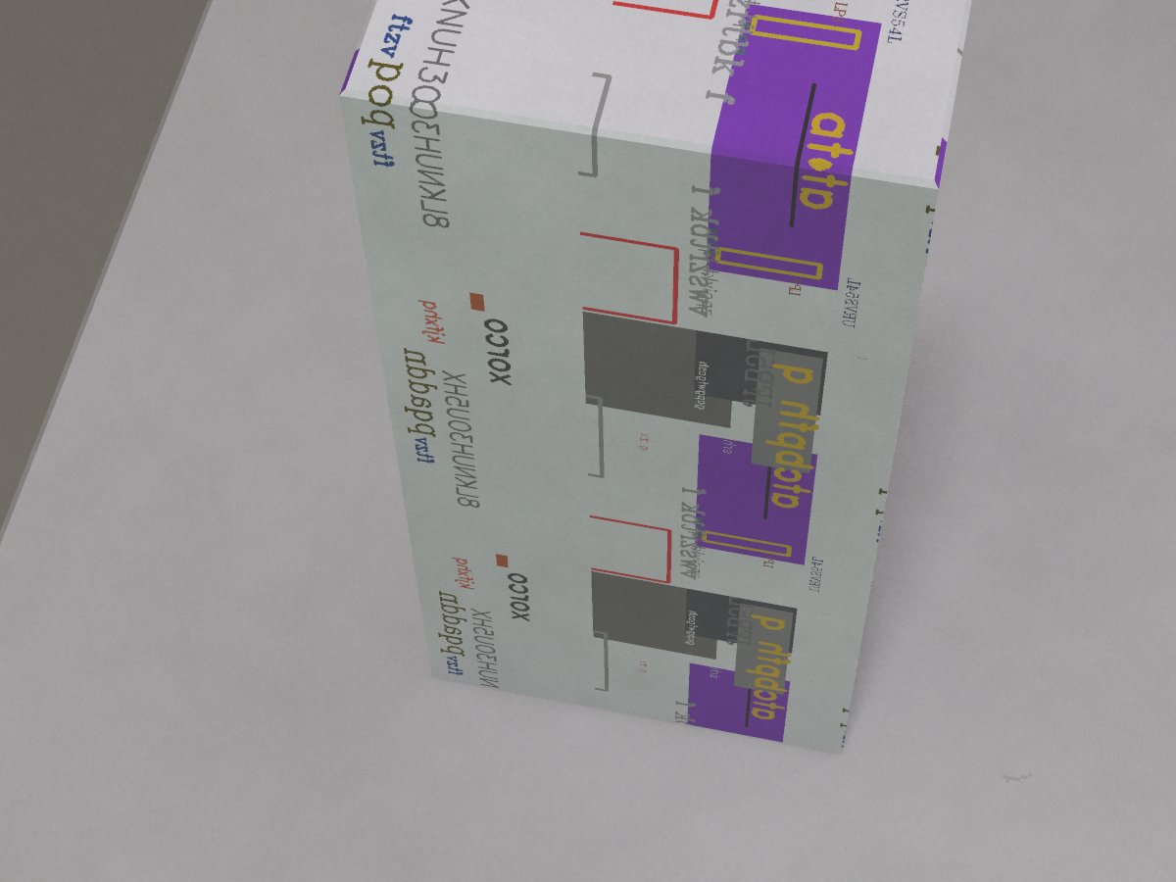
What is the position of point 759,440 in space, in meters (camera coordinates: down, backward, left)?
(0.000, -0.373, -0.027)

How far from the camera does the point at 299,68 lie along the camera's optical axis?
0.560 m

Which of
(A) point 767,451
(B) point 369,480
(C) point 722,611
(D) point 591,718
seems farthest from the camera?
(B) point 369,480

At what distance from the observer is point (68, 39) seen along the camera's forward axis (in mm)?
1801

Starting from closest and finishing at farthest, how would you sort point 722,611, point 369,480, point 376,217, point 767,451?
point 376,217 → point 767,451 → point 722,611 → point 369,480

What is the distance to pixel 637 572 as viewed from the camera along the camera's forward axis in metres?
0.417

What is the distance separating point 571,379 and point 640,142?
0.201ft

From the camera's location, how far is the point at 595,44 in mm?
327

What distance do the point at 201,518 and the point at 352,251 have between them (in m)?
0.076

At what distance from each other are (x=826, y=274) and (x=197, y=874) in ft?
0.628

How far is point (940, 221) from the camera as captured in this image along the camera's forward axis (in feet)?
1.745

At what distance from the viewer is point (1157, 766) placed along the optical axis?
458 mm

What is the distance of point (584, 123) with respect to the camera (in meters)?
0.319

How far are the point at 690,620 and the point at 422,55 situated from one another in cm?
14.0

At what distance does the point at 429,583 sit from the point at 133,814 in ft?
0.253

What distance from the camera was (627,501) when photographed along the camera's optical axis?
1.303ft

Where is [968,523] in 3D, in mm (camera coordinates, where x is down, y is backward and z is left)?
(17, -489, -79)

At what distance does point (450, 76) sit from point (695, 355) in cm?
6.1

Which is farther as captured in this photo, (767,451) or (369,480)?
(369,480)

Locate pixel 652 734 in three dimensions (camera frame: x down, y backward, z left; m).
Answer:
(0.058, -0.464, -0.013)

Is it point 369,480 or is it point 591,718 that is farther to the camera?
point 369,480

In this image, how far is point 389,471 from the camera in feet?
1.634

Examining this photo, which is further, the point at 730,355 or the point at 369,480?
the point at 369,480
